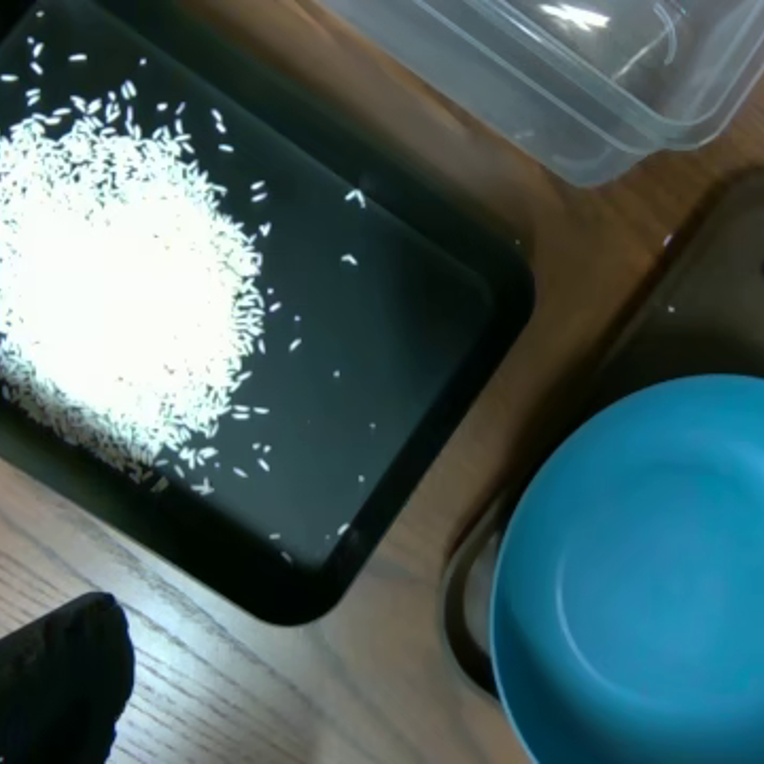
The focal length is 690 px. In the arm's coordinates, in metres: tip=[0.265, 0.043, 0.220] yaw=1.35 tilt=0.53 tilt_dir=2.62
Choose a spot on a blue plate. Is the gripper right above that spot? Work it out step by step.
Blue plate: pixel (714, 499)
Spot straight below the gripper: (364, 477)
Gap right in the image ≈ 0.172 m
Gap up in the image ≈ -0.012 m
Image right, in the arm's axes = (cos(yaw), sin(yaw)) = (cos(1.35), sin(1.35)) = (0.219, 0.976)
Image up, in the arm's axes = (-sin(yaw), cos(yaw)) = (-0.976, 0.219)
Move = gap right × image right + gap up × image up = 0.172 × (0.219, 0.976) + (-0.012) × (-0.976, 0.219) = (0.049, 0.165) m
Goal = tip + move = (0.265, 0.043) + (0.049, 0.165) = (0.314, 0.208) m
Length of the move = √(0.049² + 0.165²) = 0.172 m
Lined up (within 0.02 m)? 0.172 ≥ 0.02, so no
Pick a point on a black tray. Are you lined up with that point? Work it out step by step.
Black tray: pixel (404, 321)
Spot straight below the gripper: (364, 477)
Gap right in the image ≈ 0.018 m
Gap up in the image ≈ 0.073 m
Image right, in the arm's axes = (cos(yaw), sin(yaw)) = (cos(1.35), sin(1.35)) = (0.219, 0.976)
Image up, in the arm's axes = (-sin(yaw), cos(yaw)) = (-0.976, 0.219)
Move = gap right × image right + gap up × image up = 0.018 × (0.219, 0.976) + 0.073 × (-0.976, 0.219) = (-0.067, 0.034) m
Goal = tip + move = (0.265, 0.043) + (-0.067, 0.034) = (0.198, 0.077) m
Length of the move = √((-0.067)² + 0.034²) = 0.075 m
Lined up (within 0.02 m)? 0.075 ≥ 0.02, so no
